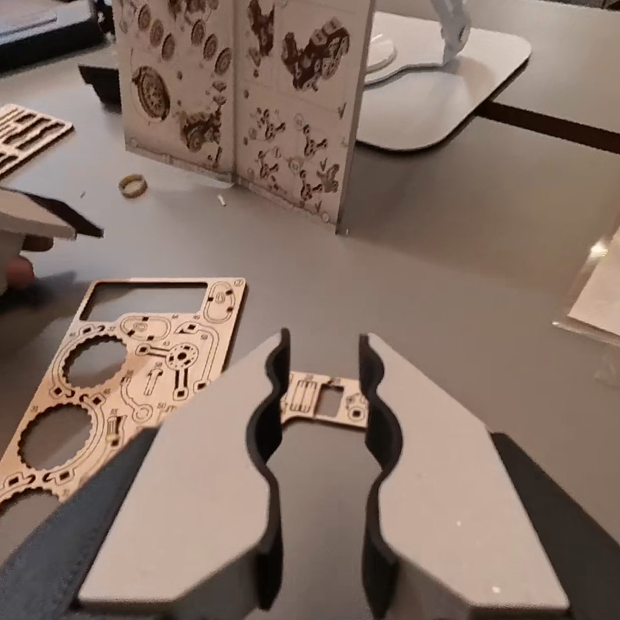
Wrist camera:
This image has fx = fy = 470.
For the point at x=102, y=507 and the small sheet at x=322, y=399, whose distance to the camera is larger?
small sheet at x=322, y=399

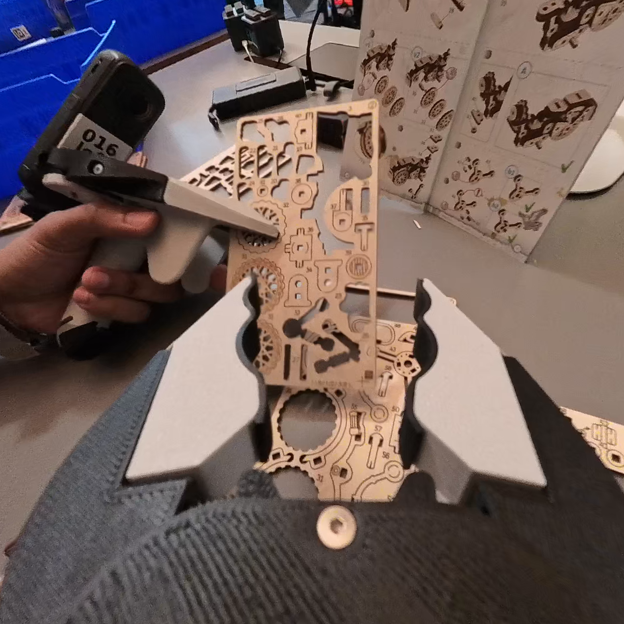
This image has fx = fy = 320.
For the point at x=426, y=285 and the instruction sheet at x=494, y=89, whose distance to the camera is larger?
instruction sheet at x=494, y=89

